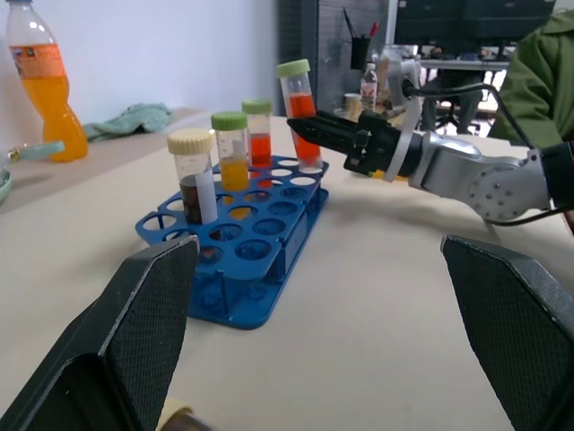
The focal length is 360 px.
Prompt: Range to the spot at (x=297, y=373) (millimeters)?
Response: 216mm.

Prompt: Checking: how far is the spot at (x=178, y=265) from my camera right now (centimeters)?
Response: 8.7cm.

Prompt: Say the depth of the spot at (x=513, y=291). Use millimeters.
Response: 70mm.

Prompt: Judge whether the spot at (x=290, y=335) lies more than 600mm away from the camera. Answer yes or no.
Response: No.

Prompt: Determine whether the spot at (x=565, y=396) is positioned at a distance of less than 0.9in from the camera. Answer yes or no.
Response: No.

